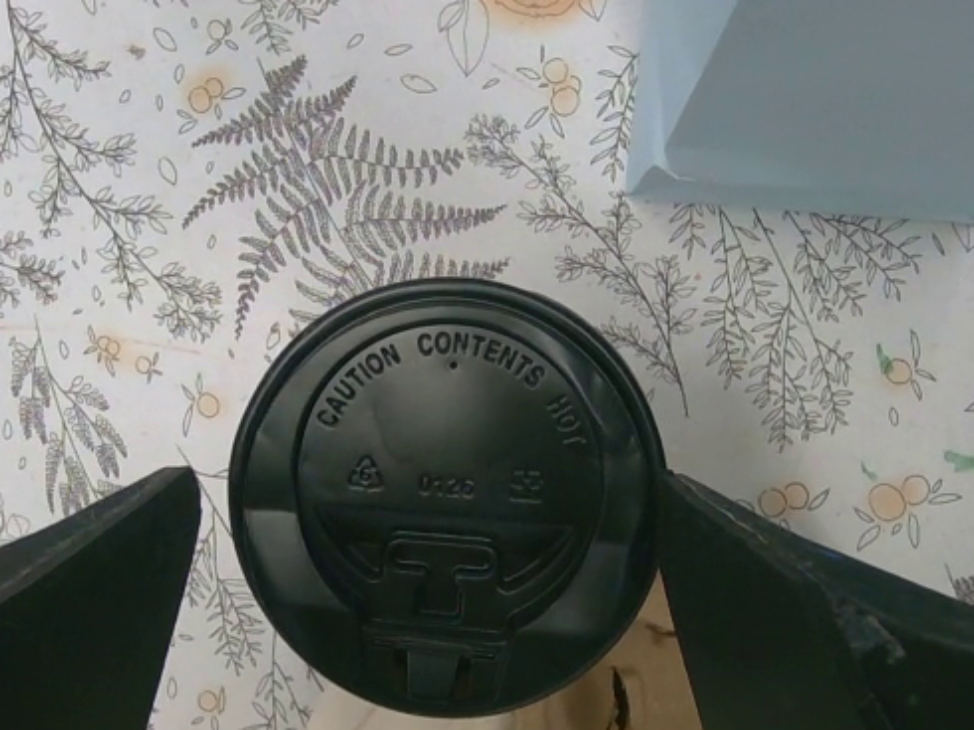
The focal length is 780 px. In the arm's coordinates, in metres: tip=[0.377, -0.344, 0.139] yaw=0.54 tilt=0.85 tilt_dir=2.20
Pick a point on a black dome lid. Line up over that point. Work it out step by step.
Black dome lid: at (448, 486)
Going straight down, the gripper lands at: (424, 491)
Offset right in the picture: about 0.005 m
Offset up in the picture: about 0.002 m
Picture right, in the arm's axes = (cos(yaw), sin(yaw)) = (cos(0.54), sin(0.54)) = (0.858, 0.514)
Picture up, in the arm's axes = (-sin(yaw), cos(yaw)) = (-0.514, 0.858)
Move = offset right * picture right + offset up * picture up = 0.005 * (0.858, 0.514) + 0.002 * (-0.514, 0.858) = (0.003, 0.004) m
New position = tip + move = (0.377, -0.344) + (0.003, 0.004) = (0.380, -0.340) m
Distance to move = sqrt(0.003^2 + 0.004^2) = 0.005 m
Lined up before the move (within 0.02 m)? 0.005 < 0.02, so yes
